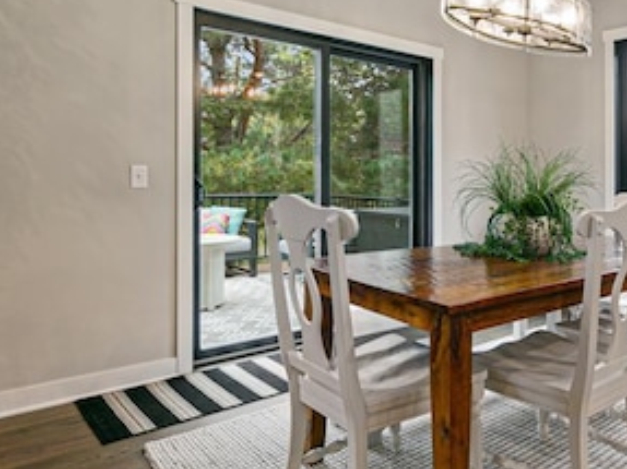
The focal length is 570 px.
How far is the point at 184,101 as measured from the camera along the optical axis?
3339 millimetres

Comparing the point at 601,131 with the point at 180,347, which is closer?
the point at 180,347

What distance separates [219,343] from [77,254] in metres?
1.03

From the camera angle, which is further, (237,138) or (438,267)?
(237,138)

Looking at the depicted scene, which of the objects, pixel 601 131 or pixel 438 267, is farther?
pixel 601 131

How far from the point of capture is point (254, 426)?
2802 millimetres

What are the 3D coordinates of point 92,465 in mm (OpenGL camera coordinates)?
(-794, -873, -2585)

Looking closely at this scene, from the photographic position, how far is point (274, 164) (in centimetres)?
377

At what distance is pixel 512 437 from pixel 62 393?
2.17 meters

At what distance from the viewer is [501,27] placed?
2.41 meters

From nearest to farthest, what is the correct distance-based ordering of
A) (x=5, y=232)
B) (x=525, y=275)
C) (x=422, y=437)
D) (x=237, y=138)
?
(x=525, y=275)
(x=422, y=437)
(x=5, y=232)
(x=237, y=138)

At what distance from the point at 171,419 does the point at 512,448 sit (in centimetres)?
156

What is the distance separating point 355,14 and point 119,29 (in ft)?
4.94

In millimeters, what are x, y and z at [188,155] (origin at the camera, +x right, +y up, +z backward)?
(-643, 458, -3385)

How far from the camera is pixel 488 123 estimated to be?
459cm

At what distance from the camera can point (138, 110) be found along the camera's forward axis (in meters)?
3.25

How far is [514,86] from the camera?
4704 mm

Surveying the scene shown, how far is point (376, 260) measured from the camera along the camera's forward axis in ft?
8.09

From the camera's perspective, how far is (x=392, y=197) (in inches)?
171

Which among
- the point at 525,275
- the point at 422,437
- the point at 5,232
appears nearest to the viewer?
the point at 525,275

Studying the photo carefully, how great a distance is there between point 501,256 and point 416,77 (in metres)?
2.36

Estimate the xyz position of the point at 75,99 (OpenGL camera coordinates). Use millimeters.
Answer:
(-1111, 689, -3093)

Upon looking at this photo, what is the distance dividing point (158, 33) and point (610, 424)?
3041mm
